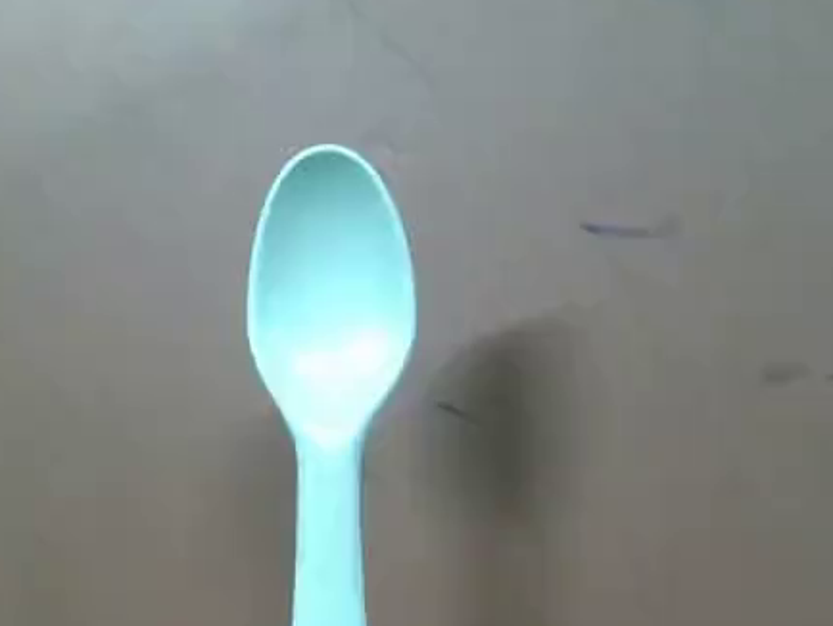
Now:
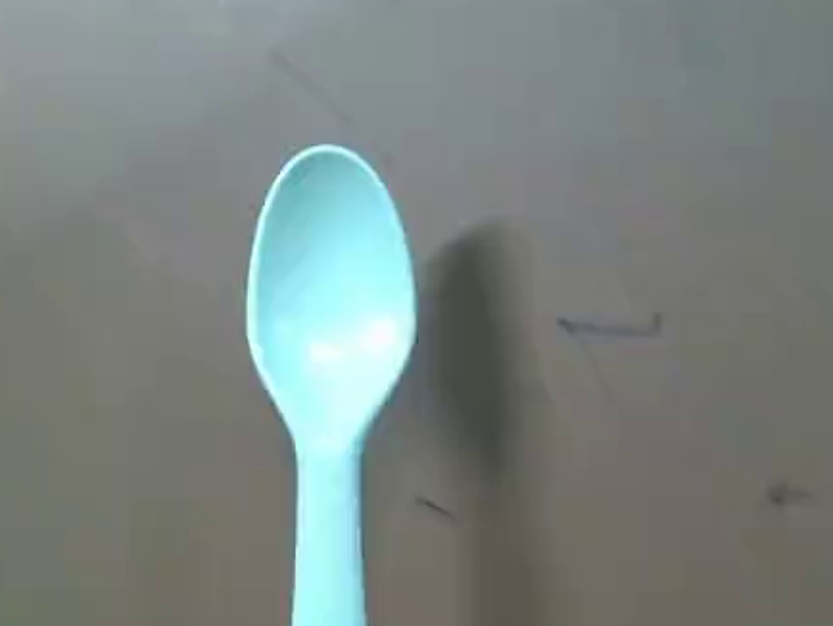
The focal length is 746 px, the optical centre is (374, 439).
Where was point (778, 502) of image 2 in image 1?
[776, 380]
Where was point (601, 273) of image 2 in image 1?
[623, 180]
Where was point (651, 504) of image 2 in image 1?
[664, 391]
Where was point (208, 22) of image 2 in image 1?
out of view
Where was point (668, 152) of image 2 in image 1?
[684, 76]
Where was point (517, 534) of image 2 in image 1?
[534, 431]
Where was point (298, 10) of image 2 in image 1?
out of view
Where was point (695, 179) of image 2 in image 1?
[706, 99]
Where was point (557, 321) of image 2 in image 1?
[581, 223]
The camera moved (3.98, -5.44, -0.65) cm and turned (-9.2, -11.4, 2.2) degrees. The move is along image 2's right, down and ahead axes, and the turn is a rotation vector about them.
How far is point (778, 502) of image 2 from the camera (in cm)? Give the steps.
In image 1: (776, 380)
Lens distortion: small
Corrected for the turn = (776, 380) rotated by (9.2, 11.4, -2.2) degrees = (1005, 217)
Shift in y = 217 − 502 = -285 px
Pixels from centre = 217 − 439 = -222 px
Depth = (focal length × move down − pixels from centre × move ahead) / shift = (746 × (-5.44) − (-222) × (-0.65)) / (-285) = (-4058.24 − 144.3) / (-285) = -4202.54 / (-285) = 14.7 cm
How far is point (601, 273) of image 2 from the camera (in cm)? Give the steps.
In image 1: (623, 180)
Lens distortion: small
Corrected for the turn = (623, 180) rotated by (9.2, 11.4, -2.2) degrees = (816, -12)
Shift in y = -12 − 273 = -285 px
Pixels from centre = -12 − 439 = -451 px
Depth = (focal length × move down − pixels from centre × move ahead) / shift = (746 × (-5.44) − (-451) × (-0.65)) / (-285) = (-4058.24 − 293.15) / (-285) = -4351.39 / (-285) = 15.3 cm
